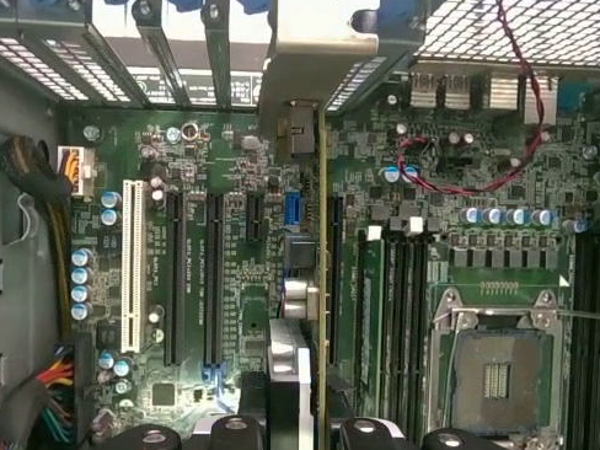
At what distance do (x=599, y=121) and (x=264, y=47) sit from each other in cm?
21.2

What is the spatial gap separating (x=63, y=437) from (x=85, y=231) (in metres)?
0.099

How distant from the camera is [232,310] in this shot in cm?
25.3

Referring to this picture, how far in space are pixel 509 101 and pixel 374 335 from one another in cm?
13.6

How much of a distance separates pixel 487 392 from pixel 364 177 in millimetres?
137

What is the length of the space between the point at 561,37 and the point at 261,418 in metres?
0.187

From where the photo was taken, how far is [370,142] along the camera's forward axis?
26.2cm

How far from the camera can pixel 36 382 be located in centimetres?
19.4

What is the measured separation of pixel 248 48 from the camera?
0.545ft

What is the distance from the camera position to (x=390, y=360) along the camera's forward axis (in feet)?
0.866

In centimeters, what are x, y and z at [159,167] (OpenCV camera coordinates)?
(-7.3, -3.0, 24.7)

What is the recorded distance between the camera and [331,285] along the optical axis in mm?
259

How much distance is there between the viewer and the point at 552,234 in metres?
0.276

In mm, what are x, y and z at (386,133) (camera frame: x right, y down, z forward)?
(46, -49, 264)

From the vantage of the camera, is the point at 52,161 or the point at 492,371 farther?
the point at 492,371

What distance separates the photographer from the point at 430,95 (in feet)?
0.821

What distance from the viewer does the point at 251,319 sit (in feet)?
0.836

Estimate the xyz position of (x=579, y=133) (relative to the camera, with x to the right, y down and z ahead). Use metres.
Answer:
(0.155, -0.051, 0.279)

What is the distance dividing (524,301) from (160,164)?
0.212 metres

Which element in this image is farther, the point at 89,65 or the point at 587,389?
the point at 587,389

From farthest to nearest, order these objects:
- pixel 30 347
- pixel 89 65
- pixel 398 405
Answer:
pixel 398 405
pixel 30 347
pixel 89 65

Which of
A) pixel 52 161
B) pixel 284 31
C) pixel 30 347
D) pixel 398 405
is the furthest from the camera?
pixel 398 405
